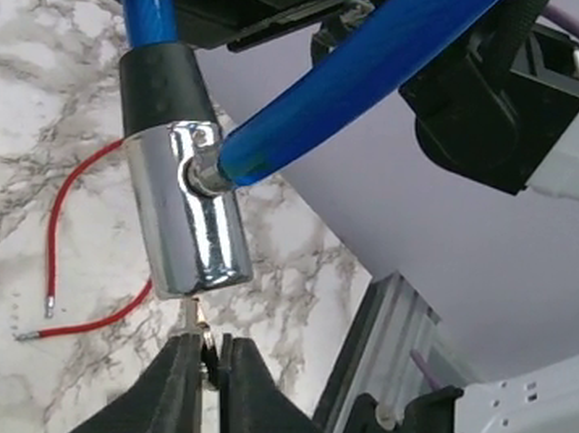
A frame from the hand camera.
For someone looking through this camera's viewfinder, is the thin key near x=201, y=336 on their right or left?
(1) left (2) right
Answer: 1
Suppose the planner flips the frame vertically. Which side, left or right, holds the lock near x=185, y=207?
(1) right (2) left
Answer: 2
